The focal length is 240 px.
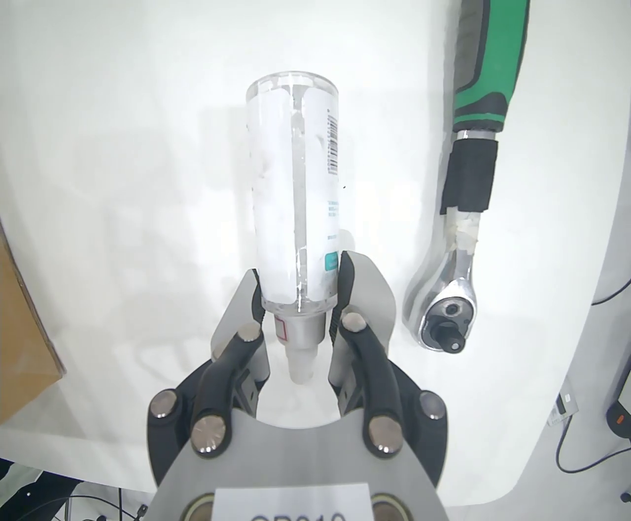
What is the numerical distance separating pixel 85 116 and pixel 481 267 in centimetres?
24.9

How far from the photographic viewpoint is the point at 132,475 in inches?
8.82

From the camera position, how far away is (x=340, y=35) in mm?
109

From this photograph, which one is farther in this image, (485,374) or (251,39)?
(485,374)

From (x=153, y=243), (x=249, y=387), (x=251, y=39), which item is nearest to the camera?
(x=249, y=387)

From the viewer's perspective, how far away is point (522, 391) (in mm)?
162

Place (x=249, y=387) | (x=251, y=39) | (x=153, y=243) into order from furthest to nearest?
(x=153, y=243)
(x=251, y=39)
(x=249, y=387)

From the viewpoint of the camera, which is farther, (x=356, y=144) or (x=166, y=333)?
(x=166, y=333)

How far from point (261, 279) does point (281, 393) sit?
11.9 centimetres

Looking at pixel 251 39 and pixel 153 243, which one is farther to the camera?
pixel 153 243

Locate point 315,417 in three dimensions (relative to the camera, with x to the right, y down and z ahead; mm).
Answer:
(6, 122, 185)

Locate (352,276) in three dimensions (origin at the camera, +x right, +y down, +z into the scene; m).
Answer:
(0.019, 0.007, 0.102)

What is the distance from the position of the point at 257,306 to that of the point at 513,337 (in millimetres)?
167

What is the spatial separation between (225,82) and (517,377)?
0.261 meters

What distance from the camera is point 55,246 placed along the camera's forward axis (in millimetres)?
154

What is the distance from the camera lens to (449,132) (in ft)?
0.391

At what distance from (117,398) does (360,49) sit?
298mm

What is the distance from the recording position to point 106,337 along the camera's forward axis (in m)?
0.175

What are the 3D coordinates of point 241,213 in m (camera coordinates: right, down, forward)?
(-0.039, -0.027, 0.140)

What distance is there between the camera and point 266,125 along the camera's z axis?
0.085 metres

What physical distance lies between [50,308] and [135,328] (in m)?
0.071

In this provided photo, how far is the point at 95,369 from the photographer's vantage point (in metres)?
0.185

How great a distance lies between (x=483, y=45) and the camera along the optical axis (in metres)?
0.089
